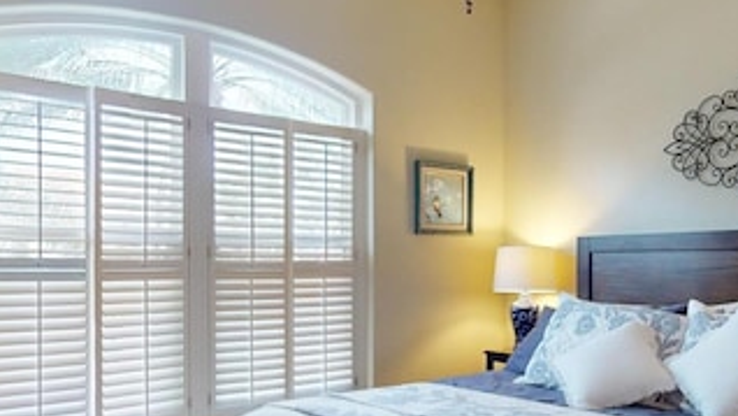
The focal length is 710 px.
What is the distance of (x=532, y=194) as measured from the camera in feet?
14.1

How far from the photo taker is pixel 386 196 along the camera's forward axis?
3.99 m

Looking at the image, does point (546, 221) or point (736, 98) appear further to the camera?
point (546, 221)

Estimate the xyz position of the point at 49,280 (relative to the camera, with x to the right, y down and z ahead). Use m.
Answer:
(-1.27, 0.30, 3.09)

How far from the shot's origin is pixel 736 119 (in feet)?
10.5

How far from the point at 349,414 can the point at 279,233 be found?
5.00 feet

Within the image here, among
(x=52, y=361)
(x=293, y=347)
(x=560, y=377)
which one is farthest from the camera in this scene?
(x=293, y=347)

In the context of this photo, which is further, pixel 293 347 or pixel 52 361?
pixel 293 347

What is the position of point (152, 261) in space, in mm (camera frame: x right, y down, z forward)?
(-937, 247, 3302)

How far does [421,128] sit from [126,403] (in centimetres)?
211

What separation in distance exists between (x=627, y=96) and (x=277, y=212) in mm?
1967

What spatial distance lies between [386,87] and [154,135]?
1296 mm

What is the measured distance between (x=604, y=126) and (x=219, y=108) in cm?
204

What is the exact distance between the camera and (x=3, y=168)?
10.0 ft

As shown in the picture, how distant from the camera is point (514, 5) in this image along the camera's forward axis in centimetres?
454

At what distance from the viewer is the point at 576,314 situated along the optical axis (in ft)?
9.41

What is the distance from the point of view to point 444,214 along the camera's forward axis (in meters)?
4.19

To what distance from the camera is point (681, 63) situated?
348 cm

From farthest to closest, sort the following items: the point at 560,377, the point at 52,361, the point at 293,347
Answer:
the point at 293,347, the point at 52,361, the point at 560,377

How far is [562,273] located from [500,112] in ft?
3.75

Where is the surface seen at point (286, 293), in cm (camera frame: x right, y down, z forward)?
(-40, 44, 365)

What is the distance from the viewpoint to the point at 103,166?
3.22m

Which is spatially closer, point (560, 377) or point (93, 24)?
point (560, 377)
